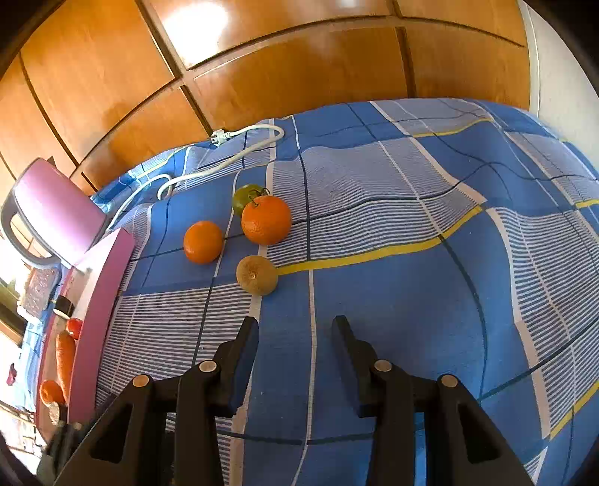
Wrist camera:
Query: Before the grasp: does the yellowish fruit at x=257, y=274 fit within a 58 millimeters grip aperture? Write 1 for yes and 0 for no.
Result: 1
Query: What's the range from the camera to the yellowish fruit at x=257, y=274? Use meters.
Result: 0.141 meters
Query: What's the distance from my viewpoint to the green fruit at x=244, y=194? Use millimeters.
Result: 191 millimeters
